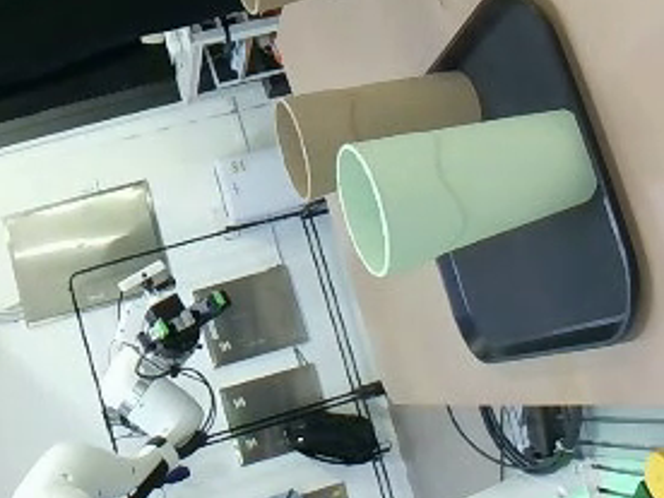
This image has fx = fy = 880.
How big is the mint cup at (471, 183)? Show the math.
True size ≈ 17.0 cm
Endpoints: (344, 216), (589, 154)
Apparent size = sqrt((589 - 344)^2 + (216 - 154)^2) = 253 px
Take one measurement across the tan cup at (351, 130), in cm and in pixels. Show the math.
True size ≈ 16.8 cm
Endpoints: (281, 154), (473, 90)
Apparent size = sqrt((473 - 281)^2 + (154 - 90)^2) = 202 px
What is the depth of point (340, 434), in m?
4.00
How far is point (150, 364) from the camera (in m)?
1.35
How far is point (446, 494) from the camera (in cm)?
362.4
